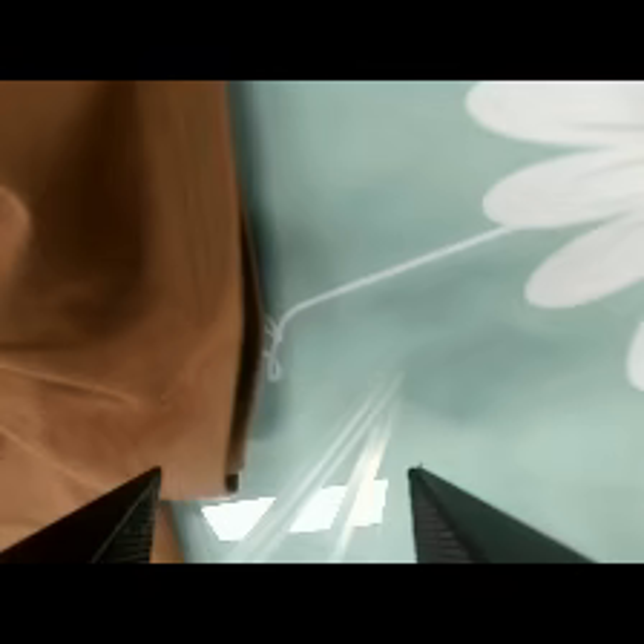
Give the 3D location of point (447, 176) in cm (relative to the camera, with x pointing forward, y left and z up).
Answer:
(15.2, -3.9, 4.2)

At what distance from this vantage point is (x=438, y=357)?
0.580ft

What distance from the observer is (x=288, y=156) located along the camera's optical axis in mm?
169

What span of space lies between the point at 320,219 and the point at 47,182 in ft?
0.299

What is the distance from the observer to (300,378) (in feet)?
0.669

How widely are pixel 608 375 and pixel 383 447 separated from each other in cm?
6.8

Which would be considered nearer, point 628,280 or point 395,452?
point 628,280

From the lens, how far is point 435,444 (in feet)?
0.630

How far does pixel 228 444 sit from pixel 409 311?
0.088m

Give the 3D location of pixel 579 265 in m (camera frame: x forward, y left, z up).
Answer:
(0.149, -0.068, 0.021)

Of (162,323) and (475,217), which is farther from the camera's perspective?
(162,323)

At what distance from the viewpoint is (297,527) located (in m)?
0.240

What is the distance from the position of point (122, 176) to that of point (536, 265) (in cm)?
11.8

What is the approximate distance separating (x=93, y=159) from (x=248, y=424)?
0.097 metres

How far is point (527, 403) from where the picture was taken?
0.172m

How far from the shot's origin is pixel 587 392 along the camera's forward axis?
0.533 feet

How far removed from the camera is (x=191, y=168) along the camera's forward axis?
18.2 centimetres

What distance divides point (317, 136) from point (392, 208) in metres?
0.026

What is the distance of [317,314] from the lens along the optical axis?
189 millimetres

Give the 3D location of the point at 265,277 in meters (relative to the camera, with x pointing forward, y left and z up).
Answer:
(0.191, 0.004, 0.023)
